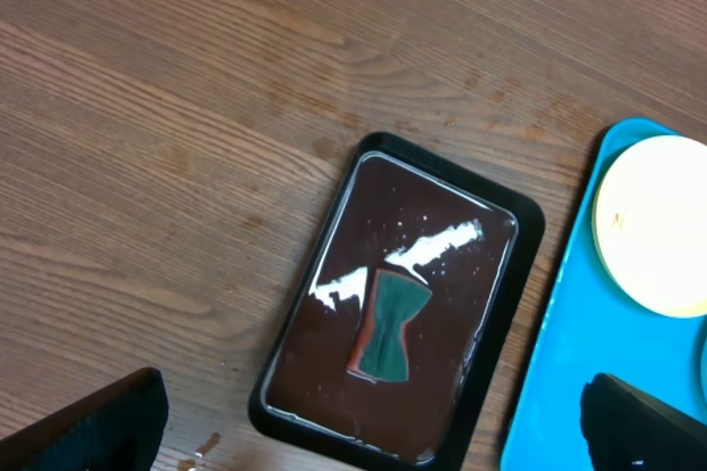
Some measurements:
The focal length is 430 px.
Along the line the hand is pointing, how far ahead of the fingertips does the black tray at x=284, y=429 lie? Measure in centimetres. Around 19.0 centimetres.
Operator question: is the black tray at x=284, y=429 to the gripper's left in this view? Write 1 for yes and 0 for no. 1
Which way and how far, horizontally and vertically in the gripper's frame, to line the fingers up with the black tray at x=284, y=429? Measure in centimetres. Left 7.8 centimetres; down 23.8 centimetres.
